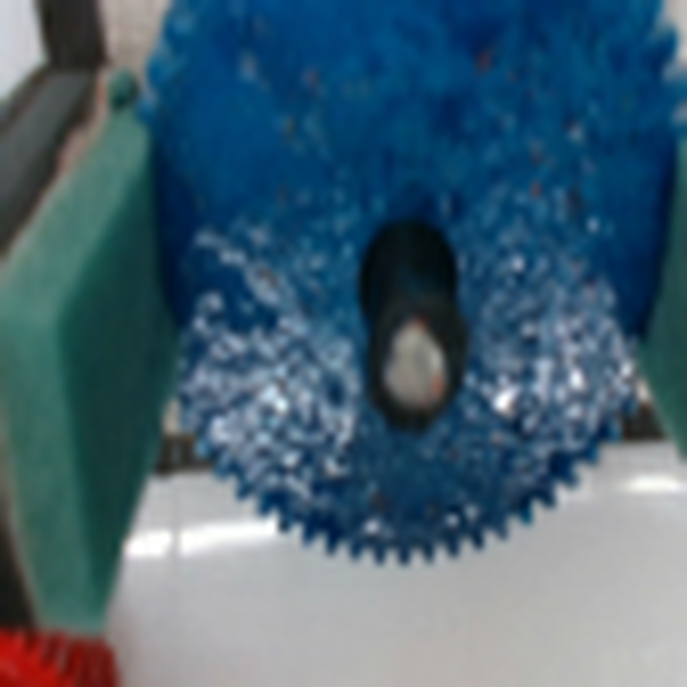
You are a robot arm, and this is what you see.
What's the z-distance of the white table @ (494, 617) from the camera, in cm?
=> 41.8 cm
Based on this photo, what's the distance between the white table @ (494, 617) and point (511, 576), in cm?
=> 3.5 cm
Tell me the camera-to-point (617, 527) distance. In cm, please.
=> 40.6 cm
